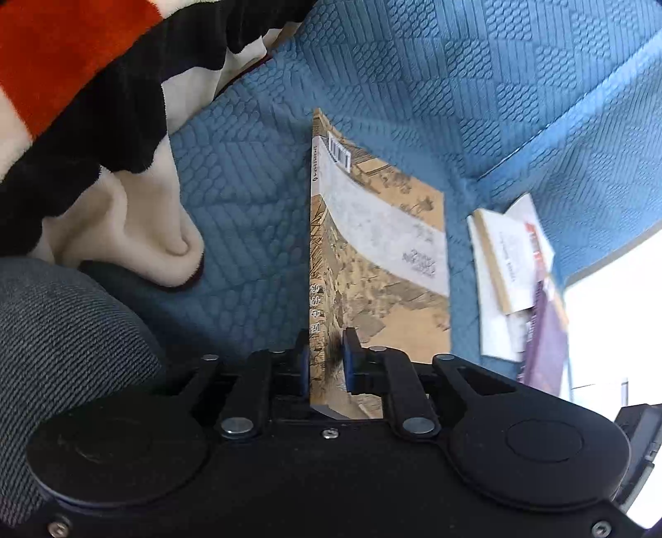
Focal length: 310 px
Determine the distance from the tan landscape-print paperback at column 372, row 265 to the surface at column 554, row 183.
Going straight from the tan landscape-print paperback at column 372, row 265 to the surface at column 554, row 183 covers 395 millimeters.
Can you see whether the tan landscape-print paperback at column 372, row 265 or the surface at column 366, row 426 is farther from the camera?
When the tan landscape-print paperback at column 372, row 265 and the surface at column 366, row 426 are compared by camera distance, the farther is the tan landscape-print paperback at column 372, row 265.
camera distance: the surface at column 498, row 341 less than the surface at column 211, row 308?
Nope.
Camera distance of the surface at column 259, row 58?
The distance from the camera to the surface at column 259, row 58 is 288 millimeters.
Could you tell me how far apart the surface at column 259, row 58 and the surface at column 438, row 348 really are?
The distance from the surface at column 259, row 58 to the surface at column 438, row 348 is 358 millimeters.
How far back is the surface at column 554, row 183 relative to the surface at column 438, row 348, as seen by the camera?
The camera's distance to the surface at column 554, row 183 is greater than its distance to the surface at column 438, row 348 by 141 millimeters.
